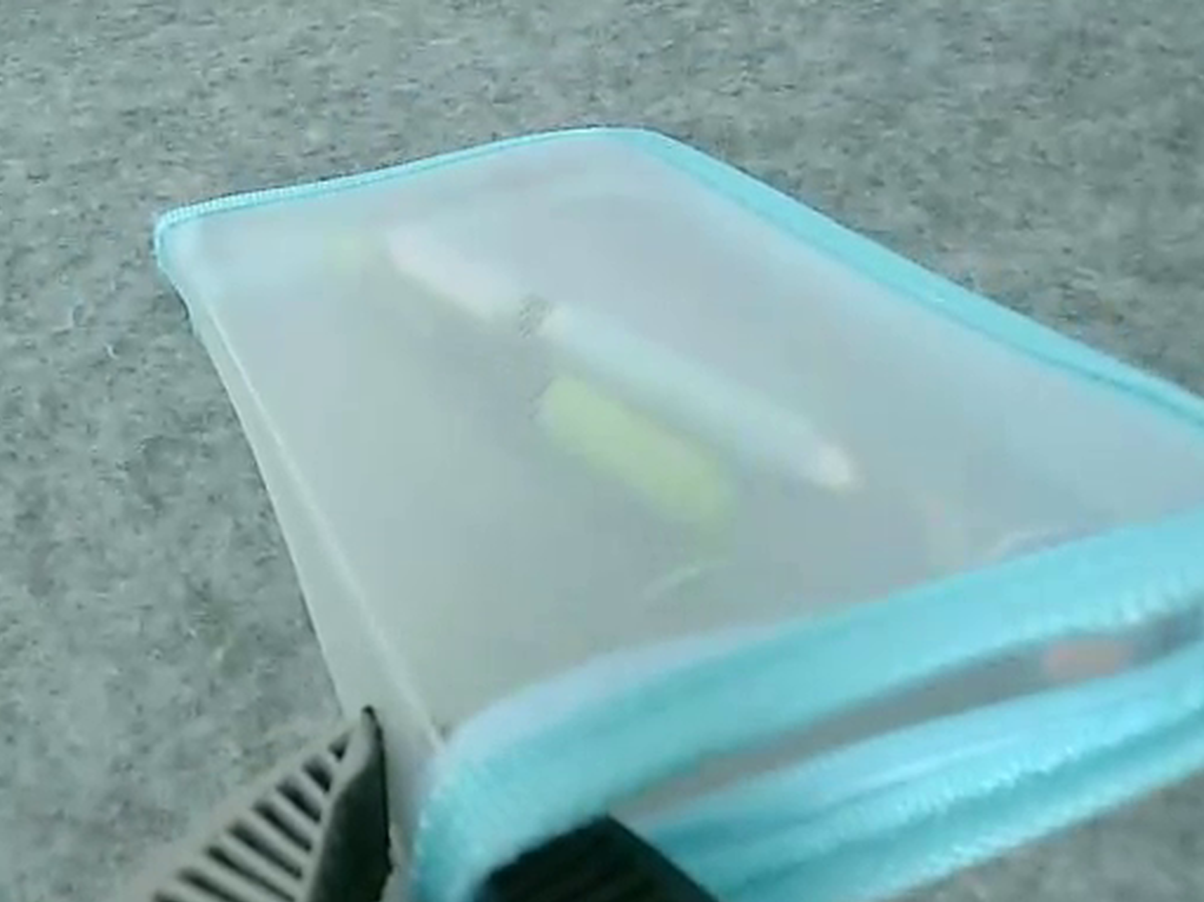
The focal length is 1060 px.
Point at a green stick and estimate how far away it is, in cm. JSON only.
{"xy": [634, 455], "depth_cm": 20.5}
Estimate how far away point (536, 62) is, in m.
0.30
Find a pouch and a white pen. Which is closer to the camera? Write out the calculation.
Pouch: pixel (467, 472), depth ≈ 20.4 cm
White pen: pixel (642, 375), depth ≈ 22.6 cm
Comparison: 20.4 < 22.6
Answer: pouch
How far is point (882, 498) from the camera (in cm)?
20.2
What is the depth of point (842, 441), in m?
0.21
